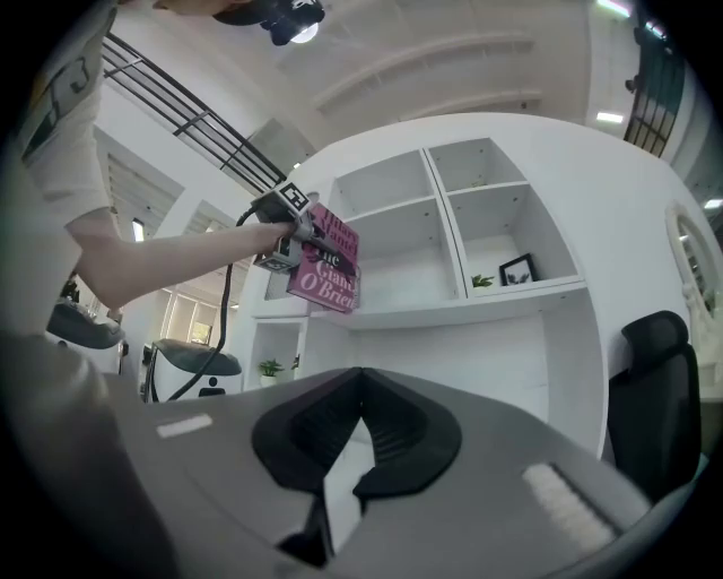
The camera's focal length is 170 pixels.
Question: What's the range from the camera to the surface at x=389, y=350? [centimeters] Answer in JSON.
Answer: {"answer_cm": 58.0}

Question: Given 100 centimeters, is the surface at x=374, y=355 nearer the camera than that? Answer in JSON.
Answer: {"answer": true}

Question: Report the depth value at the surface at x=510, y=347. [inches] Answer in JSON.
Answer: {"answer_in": 16.1}

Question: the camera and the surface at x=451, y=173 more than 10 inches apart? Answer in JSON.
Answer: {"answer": true}

